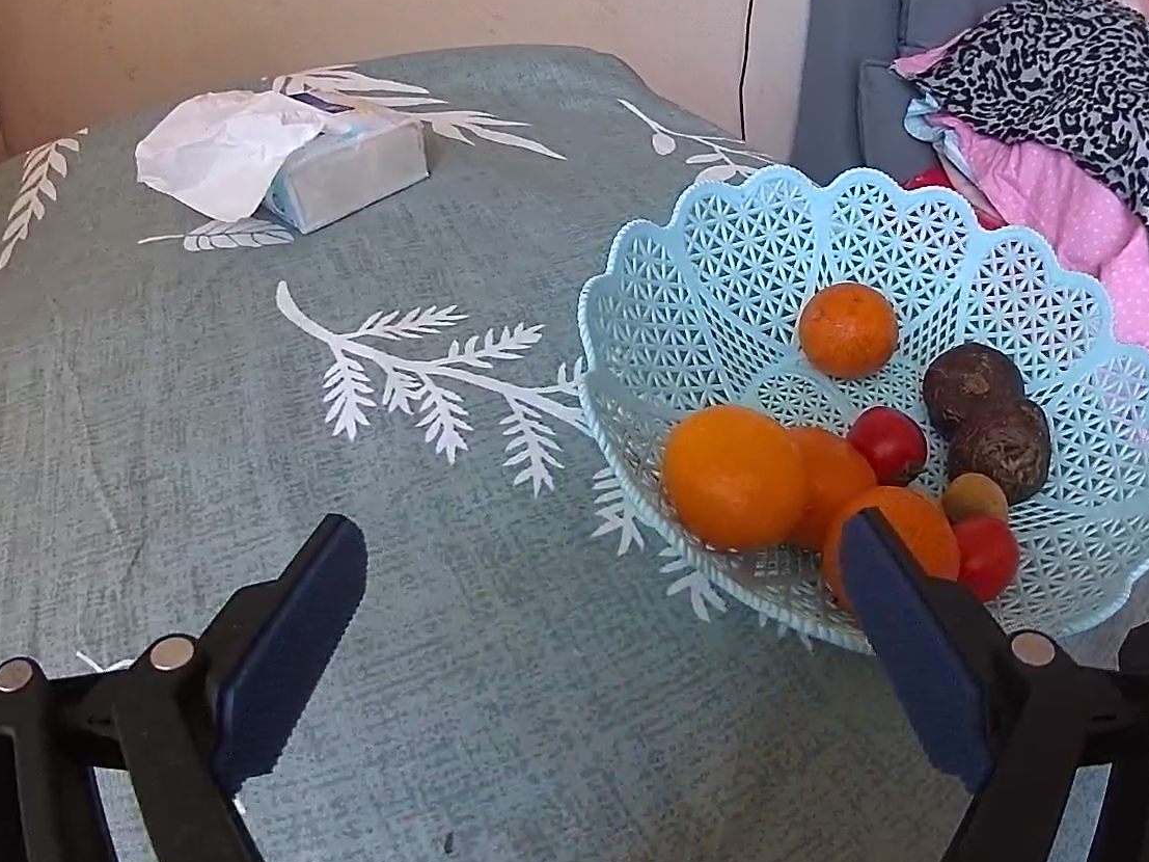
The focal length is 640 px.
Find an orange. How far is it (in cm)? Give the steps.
Position in the image: (732, 473)
Edges: (734, 405), (734, 549)
Apparent span = 549 - 405 = 144 px
True span ≈ 3.8 cm
Depth = focal length · true span / apparent span = 640 · 3.8 / 144 = 16.9 cm
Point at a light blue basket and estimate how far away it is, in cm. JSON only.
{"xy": [691, 314], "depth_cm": 24.8}
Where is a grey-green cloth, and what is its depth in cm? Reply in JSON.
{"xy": [542, 782], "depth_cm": 13.3}
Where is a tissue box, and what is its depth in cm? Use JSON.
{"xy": [362, 159], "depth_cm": 32.5}
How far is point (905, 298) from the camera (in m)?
0.262
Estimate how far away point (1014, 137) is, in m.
1.043
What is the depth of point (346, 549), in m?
0.093
